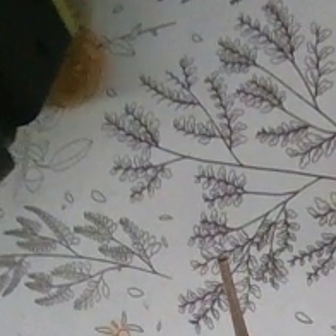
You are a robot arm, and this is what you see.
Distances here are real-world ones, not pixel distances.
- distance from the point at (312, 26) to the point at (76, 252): 113 mm.
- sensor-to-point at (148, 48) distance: 239 mm.
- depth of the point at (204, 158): 220 mm.
